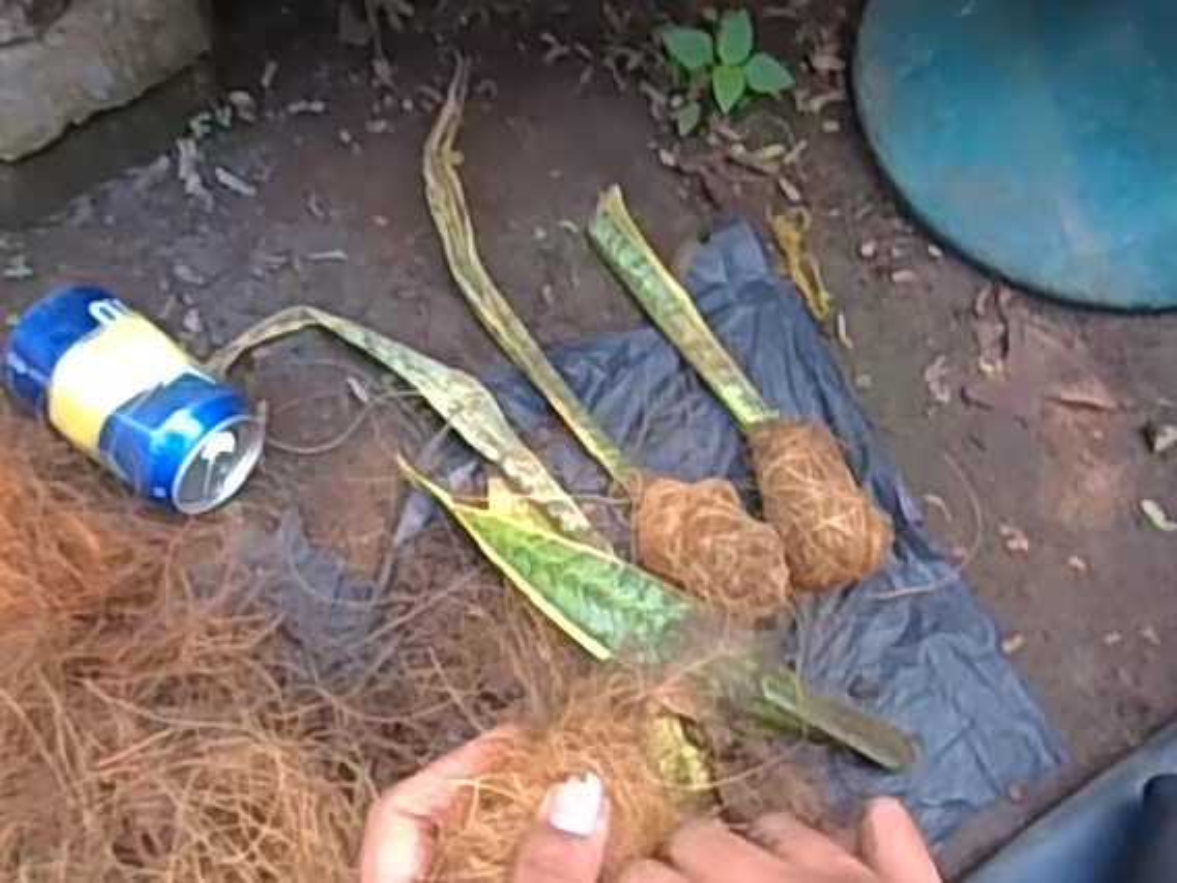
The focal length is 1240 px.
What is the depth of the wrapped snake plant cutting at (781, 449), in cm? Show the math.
Edge pixels: (616, 186), (852, 582)
True size ≈ 23.2 cm
Size in the image = √((852 - 616)² + (582 - 186)²) = 461 px
Distance from the camera = focal length · true size / size in the image = 1240 · 23.2 / 461 = 62.4 cm
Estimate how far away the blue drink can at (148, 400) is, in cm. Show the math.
Edge pixels: (27, 310), (240, 488)
True size ≈ 13.1 cm
Size in the image = √((240 - 27)² + (488 - 310)²) = 278 px
Distance from the camera = focal length · true size / size in the image = 1240 · 13.1 / 278 = 58.4 cm
